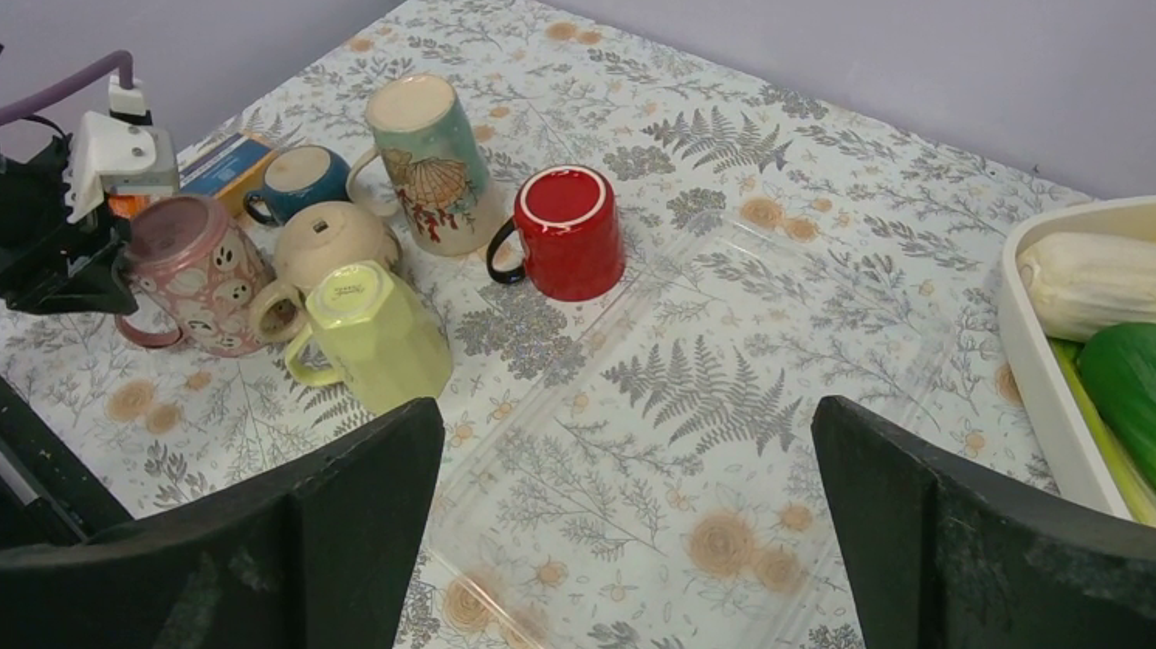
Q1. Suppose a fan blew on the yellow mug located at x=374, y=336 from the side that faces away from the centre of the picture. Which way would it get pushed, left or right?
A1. Right.

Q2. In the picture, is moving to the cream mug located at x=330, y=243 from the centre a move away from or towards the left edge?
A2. Towards.

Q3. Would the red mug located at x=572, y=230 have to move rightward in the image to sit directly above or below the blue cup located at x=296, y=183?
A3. No.

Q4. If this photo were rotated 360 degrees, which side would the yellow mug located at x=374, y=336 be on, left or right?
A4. Left.

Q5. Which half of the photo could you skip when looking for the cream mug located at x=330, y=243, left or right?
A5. Right.

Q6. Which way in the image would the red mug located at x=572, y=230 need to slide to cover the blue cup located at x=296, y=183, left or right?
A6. Left.

